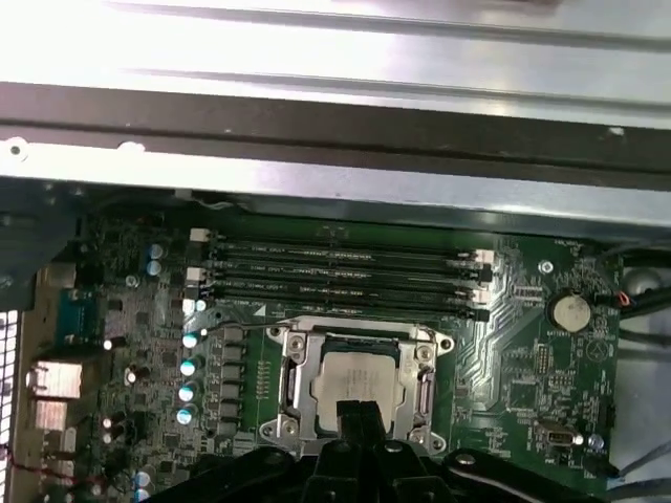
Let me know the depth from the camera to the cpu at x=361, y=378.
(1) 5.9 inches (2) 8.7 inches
(2)
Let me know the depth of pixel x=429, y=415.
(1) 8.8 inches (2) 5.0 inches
(1)
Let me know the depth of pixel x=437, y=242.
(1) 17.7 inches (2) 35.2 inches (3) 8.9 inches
(3)
